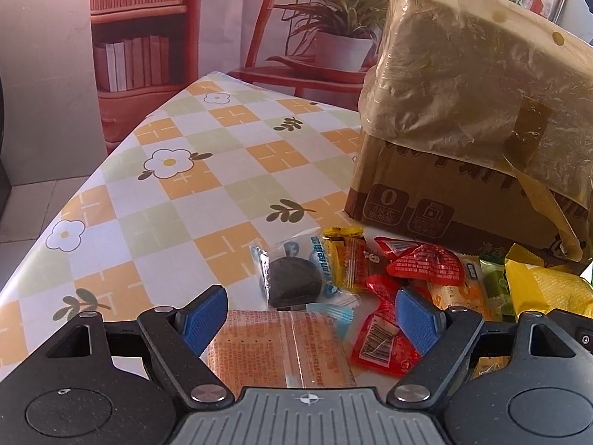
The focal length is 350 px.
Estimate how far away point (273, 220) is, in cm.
31.6
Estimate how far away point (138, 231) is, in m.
0.28
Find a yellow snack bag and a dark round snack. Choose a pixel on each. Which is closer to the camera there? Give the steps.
Yellow snack bag: pixel (537, 288), depth ≈ 19.1 cm
Dark round snack: pixel (294, 280), depth ≈ 23.9 cm
Depths: 19.1 < 23.9
Answer: yellow snack bag
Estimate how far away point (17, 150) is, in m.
0.84
